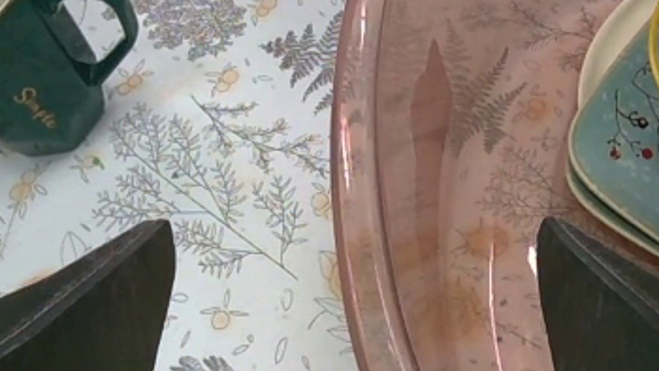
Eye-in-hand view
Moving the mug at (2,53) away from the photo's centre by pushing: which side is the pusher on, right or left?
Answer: right
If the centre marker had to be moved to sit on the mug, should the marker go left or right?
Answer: left
